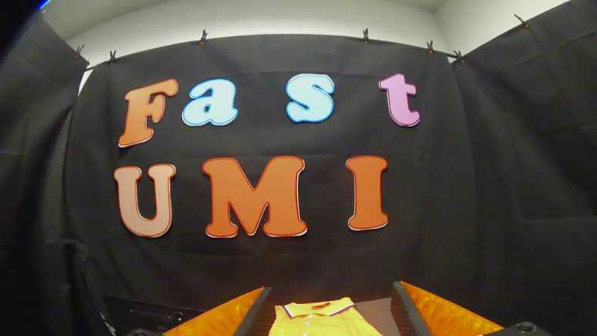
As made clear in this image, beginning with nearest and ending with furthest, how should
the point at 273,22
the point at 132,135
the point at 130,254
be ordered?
the point at 130,254, the point at 132,135, the point at 273,22

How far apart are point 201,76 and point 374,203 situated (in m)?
1.139

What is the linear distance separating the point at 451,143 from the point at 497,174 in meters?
0.317

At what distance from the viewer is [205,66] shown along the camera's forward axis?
3.962 ft

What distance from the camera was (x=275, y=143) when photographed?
1.097m

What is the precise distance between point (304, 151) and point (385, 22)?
2309mm

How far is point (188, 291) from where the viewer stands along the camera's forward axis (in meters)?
0.904

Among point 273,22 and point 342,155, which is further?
point 273,22

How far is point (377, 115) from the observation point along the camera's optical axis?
1178mm

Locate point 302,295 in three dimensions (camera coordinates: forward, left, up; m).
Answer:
(0.944, -0.002, -0.622)

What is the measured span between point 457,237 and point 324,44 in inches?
56.01

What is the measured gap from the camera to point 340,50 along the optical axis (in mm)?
1295

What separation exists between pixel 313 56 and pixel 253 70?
1.111 feet

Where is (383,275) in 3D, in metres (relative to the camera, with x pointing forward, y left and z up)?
(0.997, -0.375, -0.563)

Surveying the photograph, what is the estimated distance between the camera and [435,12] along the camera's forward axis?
237.6cm

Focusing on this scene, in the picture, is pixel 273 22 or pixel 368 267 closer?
pixel 368 267

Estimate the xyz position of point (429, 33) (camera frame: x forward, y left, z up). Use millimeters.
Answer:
(2318, -1488, 1934)

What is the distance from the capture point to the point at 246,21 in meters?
1.963

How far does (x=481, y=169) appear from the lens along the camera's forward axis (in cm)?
106.9

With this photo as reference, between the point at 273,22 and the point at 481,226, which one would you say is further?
the point at 273,22

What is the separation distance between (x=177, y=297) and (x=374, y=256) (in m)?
0.930

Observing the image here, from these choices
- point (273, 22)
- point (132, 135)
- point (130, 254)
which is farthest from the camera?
point (273, 22)

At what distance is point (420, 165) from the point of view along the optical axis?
3.713ft
